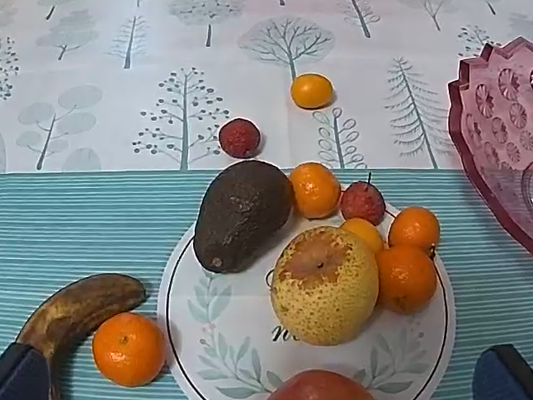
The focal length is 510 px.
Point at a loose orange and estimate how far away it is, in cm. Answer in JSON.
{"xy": [128, 348], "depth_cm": 28.1}
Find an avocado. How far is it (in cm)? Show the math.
Position in the image: (242, 214)
Opposite edges: (215, 273), (268, 163)
Size in the image = sqrt((268 - 215)**2 + (273 - 163)**2) = 122 px
Actual size ~ 8.1 cm
Depth = focal length * actual size / size in the image = 510 * 8.1 / 122 = 33.9 cm
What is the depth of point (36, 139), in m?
0.42
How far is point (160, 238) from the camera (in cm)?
36.5
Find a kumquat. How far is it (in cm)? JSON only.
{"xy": [311, 91], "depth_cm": 42.7}
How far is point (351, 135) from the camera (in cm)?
42.4
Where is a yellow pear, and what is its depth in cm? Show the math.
Position in the image: (325, 285)
Opposite edges: (323, 226), (323, 345)
Size in the image = 345 - 226 = 119 px
Actual size ~ 7.0 cm
Depth = focal length * actual size / size in the image = 510 * 7.0 / 119 = 30.0 cm
